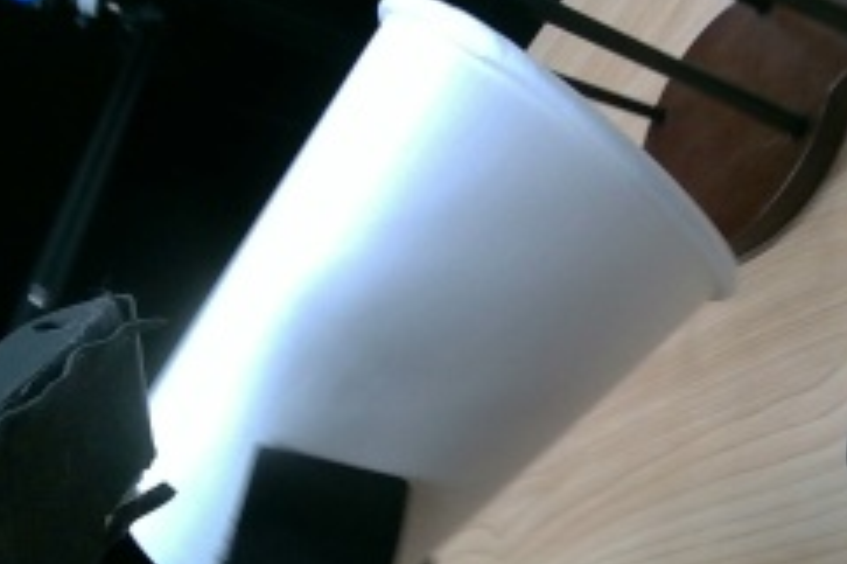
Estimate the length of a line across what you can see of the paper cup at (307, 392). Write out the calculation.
Actual size ≈ 9.1 cm
Edge pixels: (147, 553), (590, 110)
Size in the image = √((590 − 147)² + (553 − 110)²) = 626 px
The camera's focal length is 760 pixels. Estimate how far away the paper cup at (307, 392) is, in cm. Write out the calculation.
Distance = focal length × actual size ÷ size in the image = 760 × 9.1 ÷ 626 = 11.0 cm
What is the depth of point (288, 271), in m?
0.111
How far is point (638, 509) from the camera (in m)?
0.293
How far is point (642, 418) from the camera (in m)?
0.308
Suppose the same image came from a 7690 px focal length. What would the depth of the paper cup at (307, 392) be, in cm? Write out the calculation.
Distance = focal length × actual size ÷ size in the image = 7690 × 9.1 ÷ 626 = 111.8 cm
